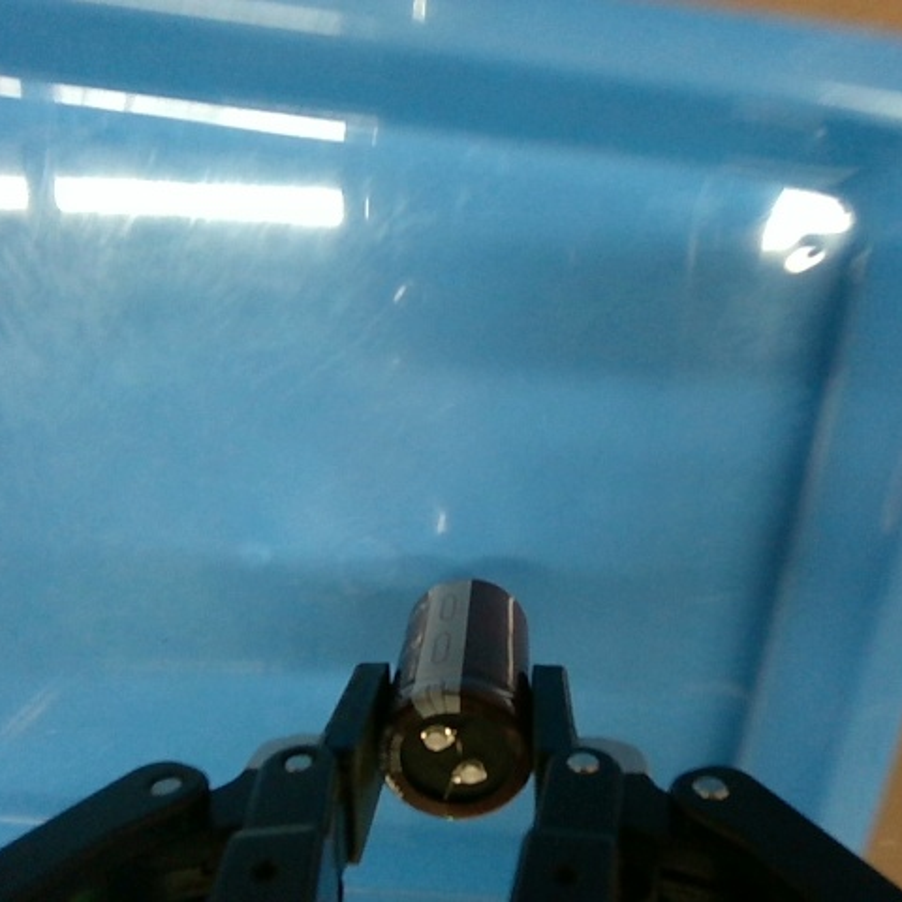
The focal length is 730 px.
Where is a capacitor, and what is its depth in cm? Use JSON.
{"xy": [457, 737], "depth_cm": 13.4}
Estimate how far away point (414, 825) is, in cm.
21.7
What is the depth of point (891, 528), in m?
0.171
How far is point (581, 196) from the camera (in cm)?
17.0
